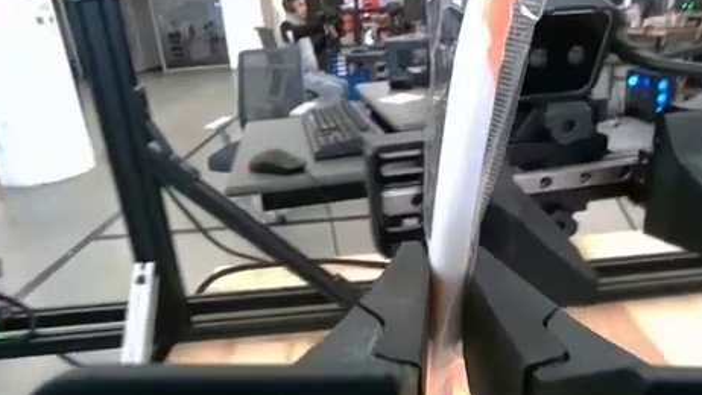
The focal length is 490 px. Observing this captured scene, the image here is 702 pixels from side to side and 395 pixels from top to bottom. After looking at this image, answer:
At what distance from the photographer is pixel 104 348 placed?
619 mm

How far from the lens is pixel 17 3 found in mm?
3526

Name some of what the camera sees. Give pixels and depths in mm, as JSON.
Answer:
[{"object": "wrapped orange toothbrush", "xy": [476, 104], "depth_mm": 86}]

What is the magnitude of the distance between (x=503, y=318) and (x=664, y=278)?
641mm

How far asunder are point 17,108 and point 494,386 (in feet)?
14.417

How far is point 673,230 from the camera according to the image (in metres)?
0.197

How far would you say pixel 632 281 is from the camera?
23.23 inches

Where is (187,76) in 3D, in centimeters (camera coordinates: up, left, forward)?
(119.5, 159.4, 496.6)

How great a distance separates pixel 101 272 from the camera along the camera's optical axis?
2.627m

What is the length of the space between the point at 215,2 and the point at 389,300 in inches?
200.02

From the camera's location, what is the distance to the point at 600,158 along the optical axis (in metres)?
0.223

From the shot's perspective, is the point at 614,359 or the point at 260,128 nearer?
the point at 614,359

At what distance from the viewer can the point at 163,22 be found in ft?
15.251

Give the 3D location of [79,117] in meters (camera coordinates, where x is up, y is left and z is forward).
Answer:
(0.613, 2.055, 3.915)

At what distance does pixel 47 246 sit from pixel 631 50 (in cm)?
336.2

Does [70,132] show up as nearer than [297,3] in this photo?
Yes

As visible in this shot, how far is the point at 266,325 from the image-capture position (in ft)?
1.953

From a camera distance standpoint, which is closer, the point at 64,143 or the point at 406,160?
the point at 406,160
